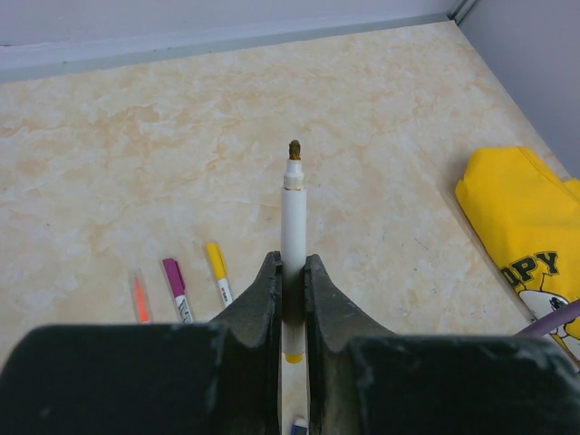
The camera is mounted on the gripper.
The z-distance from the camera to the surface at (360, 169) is 19.6in.
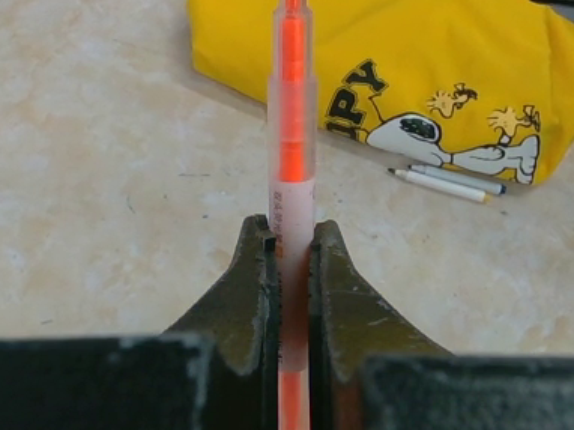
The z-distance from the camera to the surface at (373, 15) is 20.3in.
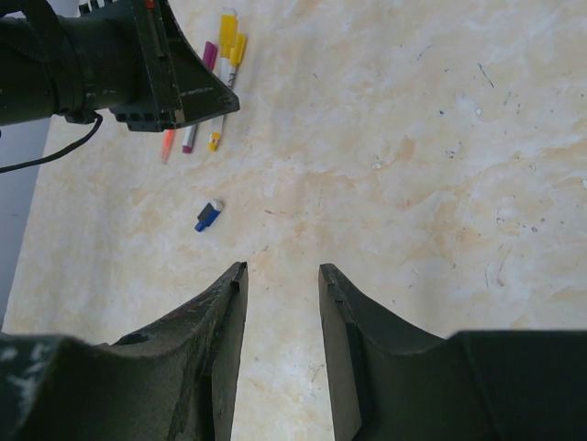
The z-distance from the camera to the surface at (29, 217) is 25.2in.
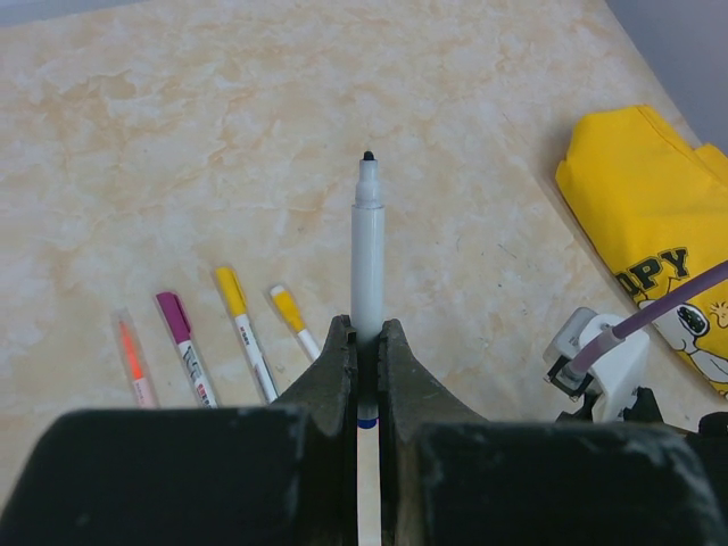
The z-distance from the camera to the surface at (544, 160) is 19.8in.
